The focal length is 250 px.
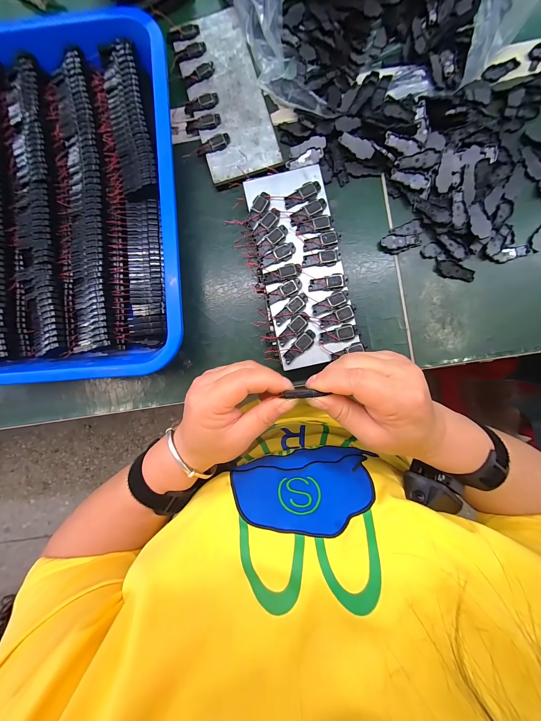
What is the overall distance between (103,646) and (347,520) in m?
0.18

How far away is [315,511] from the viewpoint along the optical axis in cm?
21.4

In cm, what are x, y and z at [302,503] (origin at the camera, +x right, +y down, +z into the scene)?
(2.8, 12.4, 21.8)

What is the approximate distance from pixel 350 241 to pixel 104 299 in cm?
26.8

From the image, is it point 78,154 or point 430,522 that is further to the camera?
point 78,154

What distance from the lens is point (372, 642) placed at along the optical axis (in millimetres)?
150

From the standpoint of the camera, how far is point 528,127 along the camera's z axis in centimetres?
27.2

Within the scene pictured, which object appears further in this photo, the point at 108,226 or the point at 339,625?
the point at 108,226

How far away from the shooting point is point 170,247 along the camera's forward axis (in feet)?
0.79

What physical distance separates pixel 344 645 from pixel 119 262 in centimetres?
36.5

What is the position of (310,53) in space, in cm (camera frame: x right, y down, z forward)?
(4.3, -33.6, 27.5)

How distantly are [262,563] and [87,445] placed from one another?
1237 millimetres

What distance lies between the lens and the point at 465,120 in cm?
26.4

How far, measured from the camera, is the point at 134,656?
133mm

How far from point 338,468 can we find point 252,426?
10.2 centimetres

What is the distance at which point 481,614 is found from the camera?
0.14m

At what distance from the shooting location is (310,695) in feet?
0.43

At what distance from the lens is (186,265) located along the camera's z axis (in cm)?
28.1

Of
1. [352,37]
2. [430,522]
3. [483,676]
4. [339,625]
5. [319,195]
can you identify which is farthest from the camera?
[352,37]

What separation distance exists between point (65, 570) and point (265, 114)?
0.49 meters

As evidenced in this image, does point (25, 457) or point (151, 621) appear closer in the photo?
point (151, 621)

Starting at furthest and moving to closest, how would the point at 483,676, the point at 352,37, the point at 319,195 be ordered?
the point at 352,37 → the point at 319,195 → the point at 483,676

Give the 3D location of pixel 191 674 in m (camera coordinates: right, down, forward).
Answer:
(-0.041, 0.165, 0.132)
